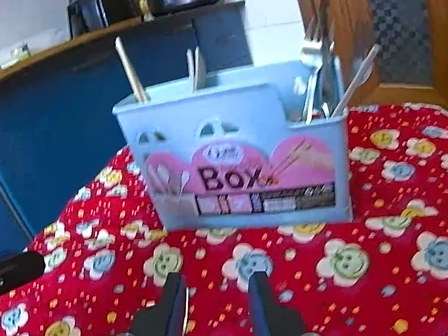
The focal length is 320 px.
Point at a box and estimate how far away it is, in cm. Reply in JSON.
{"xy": [220, 156], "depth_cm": 24.6}
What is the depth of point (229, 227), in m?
0.290
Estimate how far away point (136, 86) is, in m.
0.295
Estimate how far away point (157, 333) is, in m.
0.085
